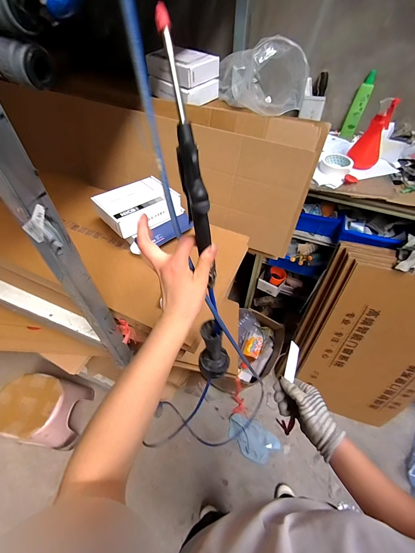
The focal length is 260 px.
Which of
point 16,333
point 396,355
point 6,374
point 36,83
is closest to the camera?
point 36,83

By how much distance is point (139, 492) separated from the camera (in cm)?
115.6

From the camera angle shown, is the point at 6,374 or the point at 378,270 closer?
the point at 378,270

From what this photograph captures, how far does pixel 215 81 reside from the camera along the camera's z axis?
0.797 m

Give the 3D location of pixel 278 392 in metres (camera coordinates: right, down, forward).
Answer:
(0.138, 0.224, 0.500)

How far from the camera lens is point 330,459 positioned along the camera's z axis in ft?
1.398

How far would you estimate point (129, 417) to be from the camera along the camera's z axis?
0.296 metres

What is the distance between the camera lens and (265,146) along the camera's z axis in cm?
70.8

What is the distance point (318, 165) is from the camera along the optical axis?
85.2 centimetres

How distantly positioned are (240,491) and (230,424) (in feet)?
0.881

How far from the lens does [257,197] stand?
0.802m

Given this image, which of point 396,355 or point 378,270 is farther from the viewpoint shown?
point 396,355

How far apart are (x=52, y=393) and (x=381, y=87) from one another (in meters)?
1.810

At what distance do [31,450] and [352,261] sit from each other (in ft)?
5.457

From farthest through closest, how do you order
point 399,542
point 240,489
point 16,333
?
point 240,489 > point 16,333 > point 399,542

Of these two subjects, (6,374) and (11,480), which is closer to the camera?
(11,480)

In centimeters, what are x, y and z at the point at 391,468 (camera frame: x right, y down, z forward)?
(86.0, 89.7, 120.9)

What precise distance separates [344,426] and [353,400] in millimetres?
183

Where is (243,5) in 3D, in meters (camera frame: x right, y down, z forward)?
(0.116, -0.863, 0.822)

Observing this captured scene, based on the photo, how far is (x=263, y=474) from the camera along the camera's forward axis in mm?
1201

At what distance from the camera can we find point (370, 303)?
0.912 m

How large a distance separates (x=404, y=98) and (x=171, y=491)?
1.845m

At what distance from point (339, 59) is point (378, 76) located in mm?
158
